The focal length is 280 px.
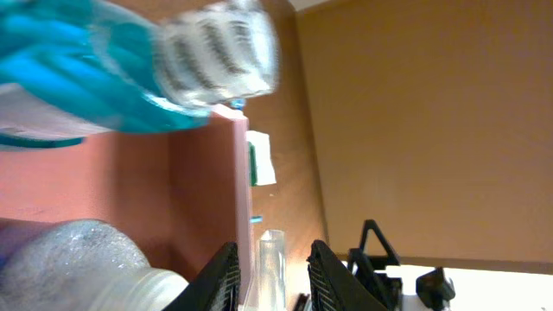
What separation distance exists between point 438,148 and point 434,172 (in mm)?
72

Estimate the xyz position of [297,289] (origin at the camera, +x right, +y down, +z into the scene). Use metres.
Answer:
(0.045, 0.294, 0.614)

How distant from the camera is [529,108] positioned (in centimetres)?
71.4

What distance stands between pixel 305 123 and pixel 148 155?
0.622 metres

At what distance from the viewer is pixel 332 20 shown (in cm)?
87.5

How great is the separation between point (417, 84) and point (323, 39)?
0.318 meters

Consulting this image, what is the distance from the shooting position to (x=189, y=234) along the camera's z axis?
0.968 ft

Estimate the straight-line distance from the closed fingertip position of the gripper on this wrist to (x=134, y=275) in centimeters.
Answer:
6.2

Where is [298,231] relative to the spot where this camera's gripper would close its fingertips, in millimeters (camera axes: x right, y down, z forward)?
(52, 146, 577)

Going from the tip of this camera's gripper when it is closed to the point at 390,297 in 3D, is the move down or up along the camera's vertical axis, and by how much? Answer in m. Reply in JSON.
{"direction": "down", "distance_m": 0.144}

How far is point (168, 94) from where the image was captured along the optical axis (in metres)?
0.097

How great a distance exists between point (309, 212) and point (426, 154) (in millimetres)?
387

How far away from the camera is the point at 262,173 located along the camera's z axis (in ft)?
1.436

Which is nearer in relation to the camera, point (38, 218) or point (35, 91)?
point (35, 91)

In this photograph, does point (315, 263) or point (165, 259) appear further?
point (165, 259)

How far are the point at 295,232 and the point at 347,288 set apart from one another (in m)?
0.606

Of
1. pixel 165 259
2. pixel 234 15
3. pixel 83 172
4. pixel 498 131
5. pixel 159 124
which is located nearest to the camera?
pixel 234 15

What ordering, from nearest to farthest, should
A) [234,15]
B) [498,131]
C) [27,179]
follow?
[234,15], [27,179], [498,131]

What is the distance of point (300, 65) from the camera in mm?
867

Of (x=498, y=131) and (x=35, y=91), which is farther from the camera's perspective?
(x=498, y=131)

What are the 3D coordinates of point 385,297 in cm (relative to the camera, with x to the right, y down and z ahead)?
(13.0, 16.9, 33.3)

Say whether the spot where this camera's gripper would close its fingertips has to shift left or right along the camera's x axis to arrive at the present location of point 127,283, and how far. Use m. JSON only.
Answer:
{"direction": "left", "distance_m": 0.058}

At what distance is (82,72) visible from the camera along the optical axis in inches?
3.36

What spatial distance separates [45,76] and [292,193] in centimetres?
59.8

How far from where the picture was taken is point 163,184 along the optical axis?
28.3 cm

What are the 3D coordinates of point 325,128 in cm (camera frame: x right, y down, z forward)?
(15.8, -9.1, 92.4)

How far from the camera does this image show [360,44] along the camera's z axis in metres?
0.852
